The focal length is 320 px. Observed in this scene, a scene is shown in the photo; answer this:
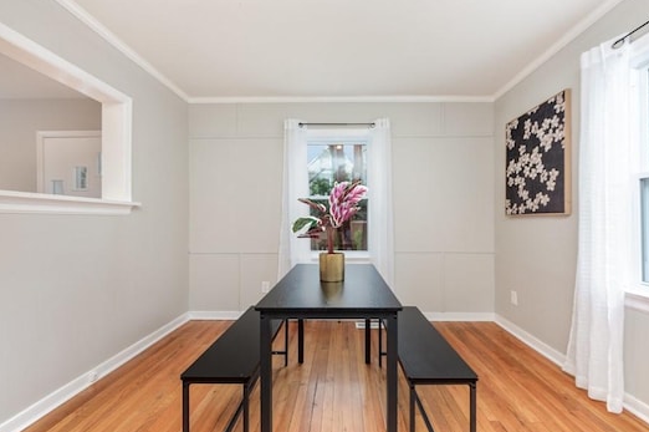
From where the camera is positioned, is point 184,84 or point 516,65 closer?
point 516,65

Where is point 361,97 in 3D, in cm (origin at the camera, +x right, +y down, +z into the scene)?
(41, -130, 354)

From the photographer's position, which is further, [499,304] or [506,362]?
[499,304]

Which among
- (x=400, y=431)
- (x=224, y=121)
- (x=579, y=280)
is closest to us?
(x=400, y=431)

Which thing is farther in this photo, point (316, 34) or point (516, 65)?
point (516, 65)

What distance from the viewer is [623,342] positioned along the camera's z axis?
1820mm

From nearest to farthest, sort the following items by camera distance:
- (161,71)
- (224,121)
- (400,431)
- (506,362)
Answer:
1. (400,431)
2. (506,362)
3. (161,71)
4. (224,121)

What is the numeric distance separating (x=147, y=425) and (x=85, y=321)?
865 millimetres

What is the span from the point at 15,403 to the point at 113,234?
1130 millimetres

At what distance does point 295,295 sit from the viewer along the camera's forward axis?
58.8 inches

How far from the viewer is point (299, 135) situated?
3.55 meters

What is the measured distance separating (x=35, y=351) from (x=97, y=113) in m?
2.67

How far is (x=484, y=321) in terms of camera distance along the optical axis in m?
3.45

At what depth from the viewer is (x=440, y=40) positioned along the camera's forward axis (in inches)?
94.8

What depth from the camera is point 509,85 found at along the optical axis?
3134 mm

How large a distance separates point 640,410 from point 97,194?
15.8 ft

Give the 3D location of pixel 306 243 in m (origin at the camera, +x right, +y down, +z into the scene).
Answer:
(-0.19, 0.31, 3.63)

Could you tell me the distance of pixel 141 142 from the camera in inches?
111

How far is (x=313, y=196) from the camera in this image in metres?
3.77

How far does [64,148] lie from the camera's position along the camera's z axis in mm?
3558

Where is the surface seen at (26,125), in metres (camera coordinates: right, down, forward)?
(-3.14, -0.96, 3.56)

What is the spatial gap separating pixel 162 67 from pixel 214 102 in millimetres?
756

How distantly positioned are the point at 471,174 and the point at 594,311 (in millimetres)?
1943
